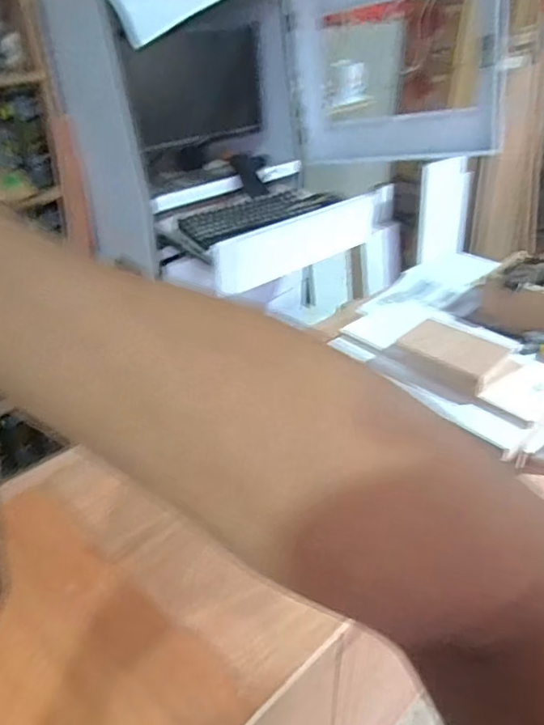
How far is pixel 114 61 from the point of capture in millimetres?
1174

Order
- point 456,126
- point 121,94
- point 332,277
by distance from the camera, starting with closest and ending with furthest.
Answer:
point 121,94, point 456,126, point 332,277

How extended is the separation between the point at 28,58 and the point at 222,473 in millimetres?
1497

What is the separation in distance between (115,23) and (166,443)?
124.4 centimetres

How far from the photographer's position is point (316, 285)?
9.070ft

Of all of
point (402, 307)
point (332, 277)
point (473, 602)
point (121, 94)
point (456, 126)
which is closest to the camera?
point (473, 602)

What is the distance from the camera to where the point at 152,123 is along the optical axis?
127.7 cm

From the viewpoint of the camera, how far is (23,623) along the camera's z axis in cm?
72.1

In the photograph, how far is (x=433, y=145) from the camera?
4.671 ft

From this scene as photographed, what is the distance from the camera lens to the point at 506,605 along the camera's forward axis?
16.3cm

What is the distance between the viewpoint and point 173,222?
4.220 ft

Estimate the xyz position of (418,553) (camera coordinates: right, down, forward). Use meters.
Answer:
(0.046, 0.060, 0.168)

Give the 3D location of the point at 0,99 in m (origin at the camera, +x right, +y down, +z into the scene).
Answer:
(-0.666, -0.644, 1.310)

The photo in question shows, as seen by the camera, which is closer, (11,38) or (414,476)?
(414,476)

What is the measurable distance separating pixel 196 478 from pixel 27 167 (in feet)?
4.835

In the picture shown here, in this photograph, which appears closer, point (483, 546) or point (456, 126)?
point (483, 546)

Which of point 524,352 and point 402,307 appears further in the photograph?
point 402,307

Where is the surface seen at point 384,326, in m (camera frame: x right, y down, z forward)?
(0.293, -0.093, 1.385)

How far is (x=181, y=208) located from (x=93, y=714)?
1.054m

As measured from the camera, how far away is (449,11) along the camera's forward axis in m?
2.273

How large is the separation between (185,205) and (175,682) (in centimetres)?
103.5

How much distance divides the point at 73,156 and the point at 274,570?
1.516 metres

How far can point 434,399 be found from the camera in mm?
1150
